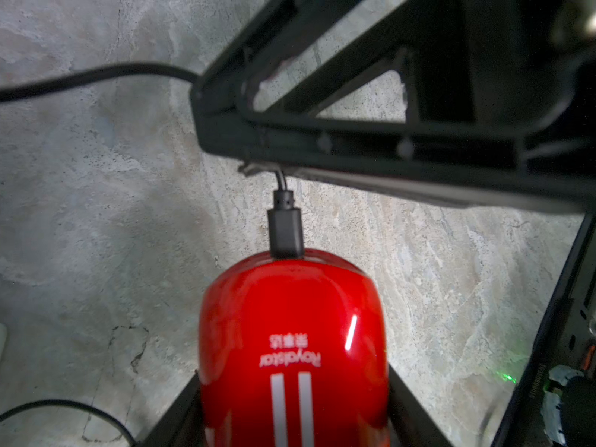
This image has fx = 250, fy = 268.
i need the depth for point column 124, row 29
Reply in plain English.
It's 17.5 centimetres away.
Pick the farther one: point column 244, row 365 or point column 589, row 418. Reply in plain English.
Probably point column 589, row 418.
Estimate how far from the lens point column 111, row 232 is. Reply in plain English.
15.0 centimetres from the camera.
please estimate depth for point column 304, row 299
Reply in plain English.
The camera is 6.5 centimetres from point column 304, row 299.
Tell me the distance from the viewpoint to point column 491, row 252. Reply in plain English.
Somewhere near 24.3 centimetres.
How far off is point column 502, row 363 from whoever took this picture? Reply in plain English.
About 22.1 centimetres.
